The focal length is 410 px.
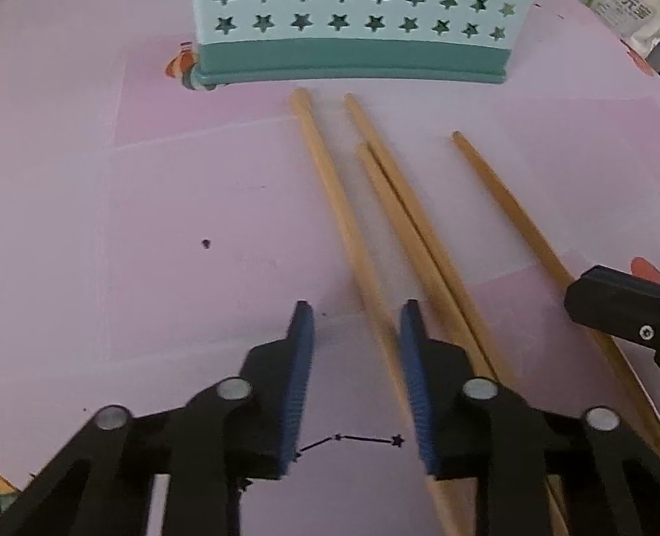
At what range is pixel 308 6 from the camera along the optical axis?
6.53 inches

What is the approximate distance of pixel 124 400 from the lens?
0.118 metres

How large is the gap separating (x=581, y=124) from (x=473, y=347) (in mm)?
177

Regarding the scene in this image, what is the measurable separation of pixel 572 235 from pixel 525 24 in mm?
226

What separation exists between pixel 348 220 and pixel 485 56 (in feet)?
0.467

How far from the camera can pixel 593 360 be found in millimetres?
137

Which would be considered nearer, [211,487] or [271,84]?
[211,487]

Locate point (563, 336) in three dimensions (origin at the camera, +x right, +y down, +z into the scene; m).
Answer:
(0.092, 0.030, 0.142)

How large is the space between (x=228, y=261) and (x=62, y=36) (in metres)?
0.234

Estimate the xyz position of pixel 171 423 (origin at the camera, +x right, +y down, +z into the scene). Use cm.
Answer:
(-3.2, 3.3, 7.5)

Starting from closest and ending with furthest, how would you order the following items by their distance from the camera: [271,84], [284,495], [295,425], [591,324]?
[295,425] → [284,495] → [591,324] → [271,84]

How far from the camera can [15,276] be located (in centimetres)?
13.2

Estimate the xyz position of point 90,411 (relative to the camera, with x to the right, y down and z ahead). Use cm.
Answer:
(-8.0, 5.0, 11.4)

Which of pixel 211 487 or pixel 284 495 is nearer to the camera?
pixel 211 487

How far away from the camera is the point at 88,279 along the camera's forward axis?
5.37 inches

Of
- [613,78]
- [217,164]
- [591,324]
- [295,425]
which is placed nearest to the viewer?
[295,425]

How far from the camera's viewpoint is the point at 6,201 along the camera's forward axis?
0.147m

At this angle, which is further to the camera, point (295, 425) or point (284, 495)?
point (284, 495)

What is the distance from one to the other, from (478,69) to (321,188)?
0.133 metres

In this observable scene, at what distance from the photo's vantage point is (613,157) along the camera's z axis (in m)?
0.199

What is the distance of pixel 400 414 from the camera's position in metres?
0.126

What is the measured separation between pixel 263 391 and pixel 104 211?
0.376ft

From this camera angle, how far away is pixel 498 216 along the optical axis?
0.552 feet
